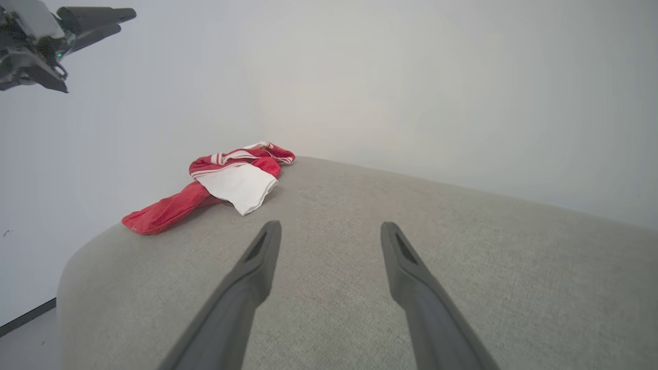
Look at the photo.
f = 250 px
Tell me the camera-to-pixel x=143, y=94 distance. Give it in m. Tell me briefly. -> Pixel x=143, y=94 sits about 0.752 metres away.
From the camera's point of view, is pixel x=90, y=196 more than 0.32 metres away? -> yep
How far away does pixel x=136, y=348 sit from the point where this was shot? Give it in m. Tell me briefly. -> It's roughly 0.226 metres from the lens.
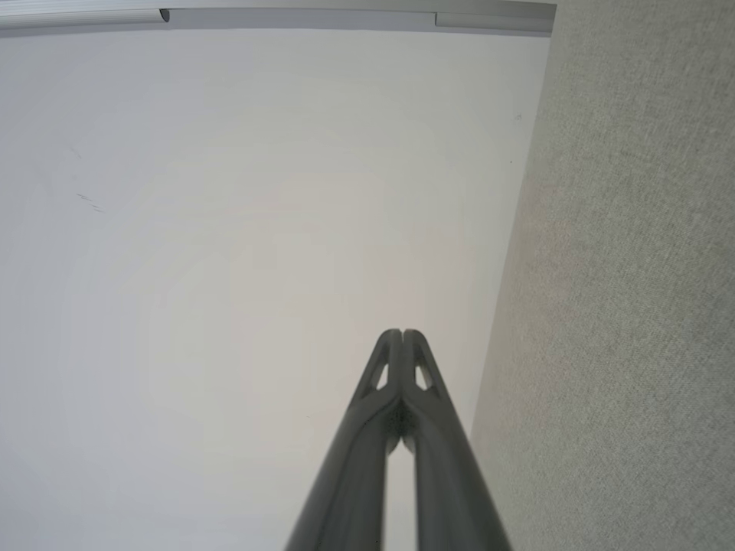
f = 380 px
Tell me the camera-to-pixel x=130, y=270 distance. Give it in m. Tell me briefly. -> Pixel x=130, y=270 sits about 0.661 metres away.
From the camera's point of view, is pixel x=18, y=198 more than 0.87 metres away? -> nope
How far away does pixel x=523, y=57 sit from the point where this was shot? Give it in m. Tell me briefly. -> It's roughly 0.504 metres from the lens.
